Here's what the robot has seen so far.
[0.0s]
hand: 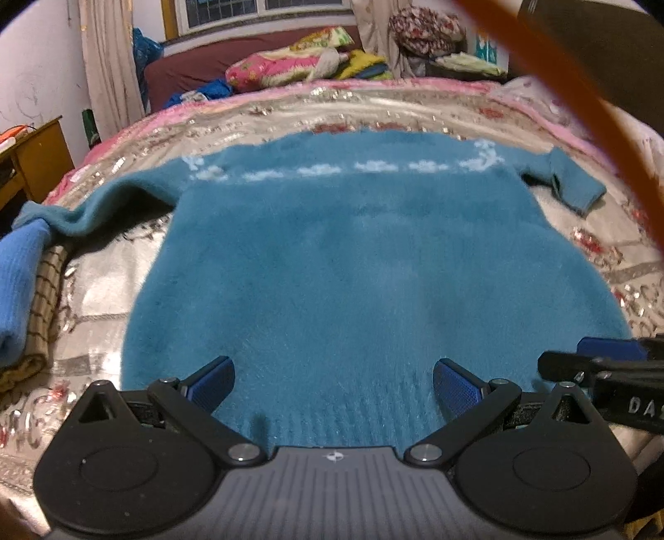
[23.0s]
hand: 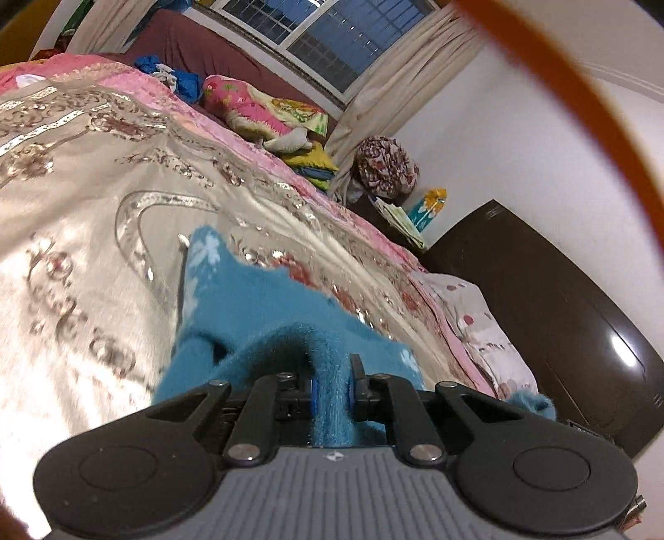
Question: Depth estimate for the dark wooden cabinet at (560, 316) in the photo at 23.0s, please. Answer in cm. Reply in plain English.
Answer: 111.2 centimeters.

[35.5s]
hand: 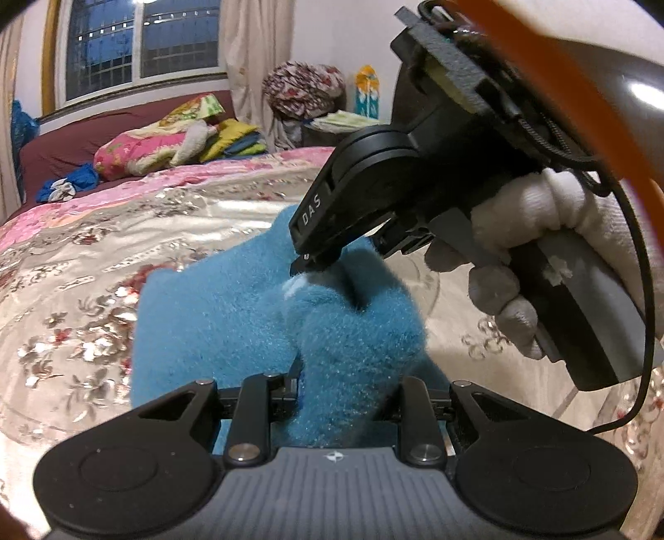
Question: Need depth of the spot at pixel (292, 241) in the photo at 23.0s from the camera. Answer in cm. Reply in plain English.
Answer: Somewhere near 64.2 centimeters.

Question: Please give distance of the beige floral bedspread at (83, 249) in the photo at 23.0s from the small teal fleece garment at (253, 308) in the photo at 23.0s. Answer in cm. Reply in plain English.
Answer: I'd say 18.7 centimeters.

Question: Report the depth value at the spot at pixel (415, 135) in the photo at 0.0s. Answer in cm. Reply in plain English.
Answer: Its depth is about 47.0 centimeters.

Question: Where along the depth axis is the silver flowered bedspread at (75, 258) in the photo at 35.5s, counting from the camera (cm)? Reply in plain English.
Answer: The depth is 44.1 centimeters.

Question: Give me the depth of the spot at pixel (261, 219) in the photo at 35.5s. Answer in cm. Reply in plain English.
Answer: It's 57.8 centimeters away.

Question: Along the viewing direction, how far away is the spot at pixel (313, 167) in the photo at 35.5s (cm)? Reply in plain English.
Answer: 94.2 centimeters or so.

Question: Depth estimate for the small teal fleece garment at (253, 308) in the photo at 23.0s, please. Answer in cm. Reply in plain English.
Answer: Looks like 31.2 centimeters.

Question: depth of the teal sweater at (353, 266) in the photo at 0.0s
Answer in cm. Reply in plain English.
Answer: Depth: 24.8 centimeters.

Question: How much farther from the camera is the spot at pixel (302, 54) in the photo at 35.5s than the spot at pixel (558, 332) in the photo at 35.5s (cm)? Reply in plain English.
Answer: Depth difference is 171.5 centimeters.

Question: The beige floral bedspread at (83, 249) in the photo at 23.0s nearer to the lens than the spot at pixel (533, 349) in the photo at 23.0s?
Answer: yes

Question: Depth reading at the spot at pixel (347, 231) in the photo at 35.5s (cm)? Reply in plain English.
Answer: 15.4 centimeters, roughly.

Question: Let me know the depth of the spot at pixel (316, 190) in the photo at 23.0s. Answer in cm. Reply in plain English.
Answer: The camera is 125.8 centimeters from the spot at pixel (316, 190) in the photo at 23.0s.

